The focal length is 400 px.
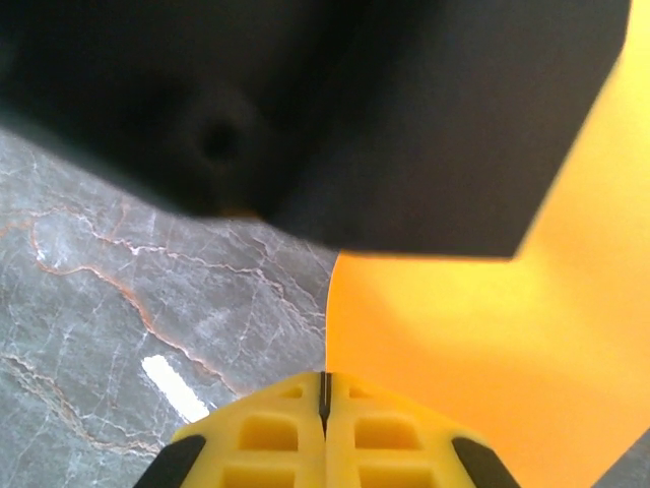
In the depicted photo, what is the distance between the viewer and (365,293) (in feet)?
0.431

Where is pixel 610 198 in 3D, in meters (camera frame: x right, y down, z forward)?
(0.089, -0.013, 0.124)

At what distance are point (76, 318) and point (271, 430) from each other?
0.113 metres

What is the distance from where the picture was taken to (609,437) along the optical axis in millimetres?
112

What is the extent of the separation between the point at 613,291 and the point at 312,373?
96mm

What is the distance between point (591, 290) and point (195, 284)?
130 millimetres

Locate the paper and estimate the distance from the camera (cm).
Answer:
[488,346], 11.9 cm

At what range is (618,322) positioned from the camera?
4.58 inches

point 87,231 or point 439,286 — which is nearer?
point 439,286

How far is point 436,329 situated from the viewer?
124 millimetres

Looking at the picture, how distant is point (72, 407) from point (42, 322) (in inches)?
1.34

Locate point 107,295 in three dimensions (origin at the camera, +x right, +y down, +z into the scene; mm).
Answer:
(-83, 20, 147)

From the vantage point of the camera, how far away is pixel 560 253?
0.122 m

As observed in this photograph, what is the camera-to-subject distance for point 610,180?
4.95 inches

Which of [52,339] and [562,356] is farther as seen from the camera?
[52,339]

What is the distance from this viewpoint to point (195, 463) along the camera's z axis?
55mm

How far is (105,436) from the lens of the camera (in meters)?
0.135

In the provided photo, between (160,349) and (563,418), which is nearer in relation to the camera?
(563,418)
